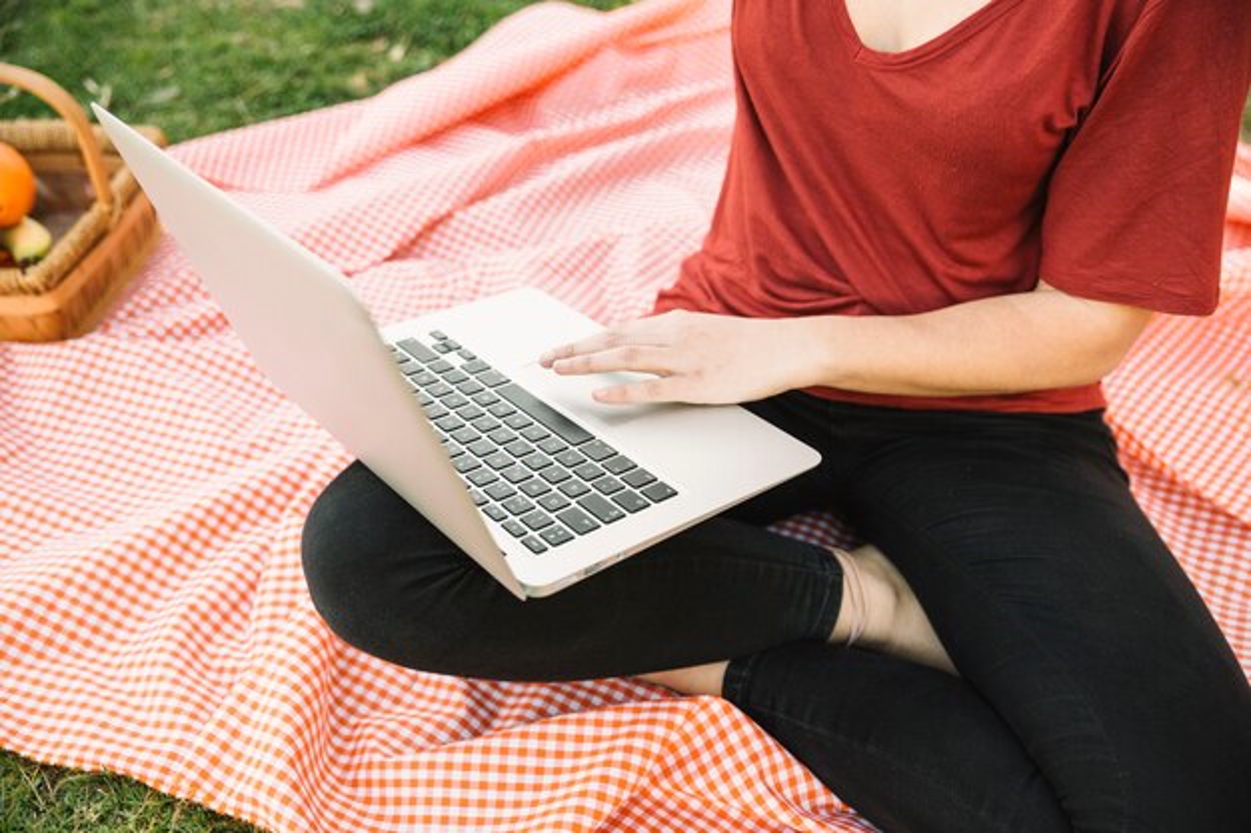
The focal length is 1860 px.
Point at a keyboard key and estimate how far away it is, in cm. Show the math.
Location: (544, 414)
Endpoints: (482, 376), (586, 440)
Apparent span = √((586 - 482)² + (440 - 376)²) = 122 px
Real span ≈ 7.7 cm
Depth = focal length × real span / apparent span = 1860 × 7.7 / 122 = 117.4 cm
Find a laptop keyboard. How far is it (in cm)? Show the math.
Location: (522, 450)
Endpoints: (388, 346), (614, 522)
Apparent span = √((614 - 388)² + (522 - 346)²) = 286 px
Real span ≈ 17.7 cm
Depth = focal length × real span / apparent span = 1860 × 17.7 / 286 = 115.1 cm
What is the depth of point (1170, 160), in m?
1.086
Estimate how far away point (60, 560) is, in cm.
136.6
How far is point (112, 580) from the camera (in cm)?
136.3
